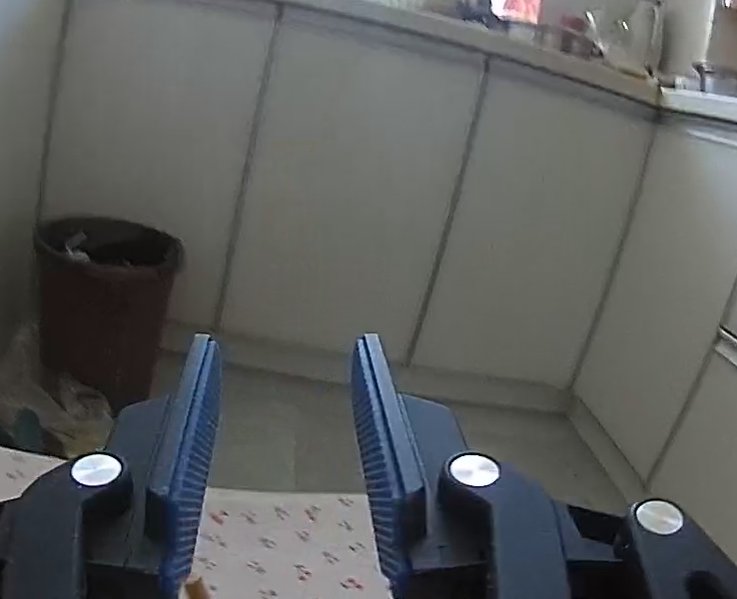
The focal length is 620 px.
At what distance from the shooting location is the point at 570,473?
1.205 m

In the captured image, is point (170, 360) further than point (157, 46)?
Yes

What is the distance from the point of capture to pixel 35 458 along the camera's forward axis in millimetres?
494

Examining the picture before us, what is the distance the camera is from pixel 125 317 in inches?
35.68

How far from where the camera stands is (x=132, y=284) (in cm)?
88.0

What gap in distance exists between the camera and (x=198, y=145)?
107.8 cm

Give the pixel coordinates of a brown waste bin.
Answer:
(105,301)

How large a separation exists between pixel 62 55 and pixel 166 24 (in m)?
0.213

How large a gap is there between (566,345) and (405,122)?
62.2cm

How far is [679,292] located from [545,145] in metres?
0.390

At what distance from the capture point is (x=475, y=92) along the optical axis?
3.629 ft

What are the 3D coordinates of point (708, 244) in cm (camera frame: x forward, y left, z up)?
(98.0, -61.0, 7.5)

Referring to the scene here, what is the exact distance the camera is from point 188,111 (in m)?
1.051

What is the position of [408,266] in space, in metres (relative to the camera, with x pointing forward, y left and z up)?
(1.220, -0.080, 0.065)

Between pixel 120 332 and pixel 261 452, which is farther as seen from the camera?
pixel 261 452

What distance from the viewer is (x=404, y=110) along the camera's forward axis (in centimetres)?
110.2

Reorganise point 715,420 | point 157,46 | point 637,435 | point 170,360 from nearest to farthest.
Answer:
point 715,420 < point 157,46 < point 637,435 < point 170,360

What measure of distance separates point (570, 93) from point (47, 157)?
1037 mm
